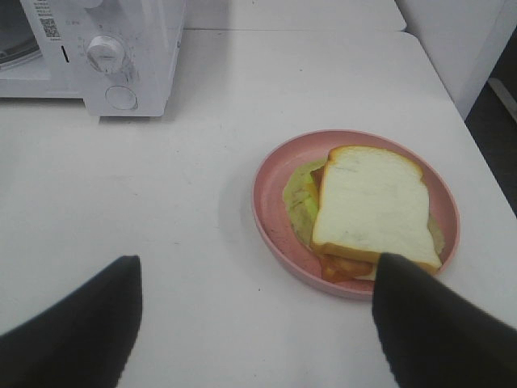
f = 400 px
> What's the approach distance from the fingertips to the pink plate near (271, 202) in cm?
29.5 cm
> lateral delta fingertips to the pink plate near (271, 202)
(Unit: cm)
2.0 cm to the right
